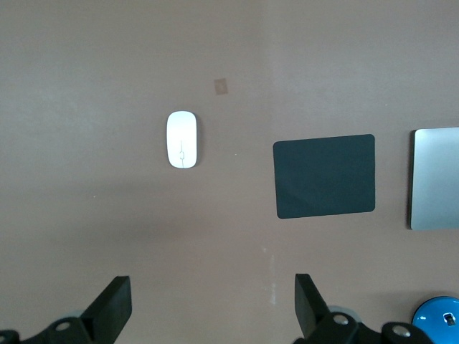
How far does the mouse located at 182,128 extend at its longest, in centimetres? 11.1 centimetres.
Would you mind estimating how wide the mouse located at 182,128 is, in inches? 2.3 inches.
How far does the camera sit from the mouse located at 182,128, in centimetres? 54.5 centimetres.
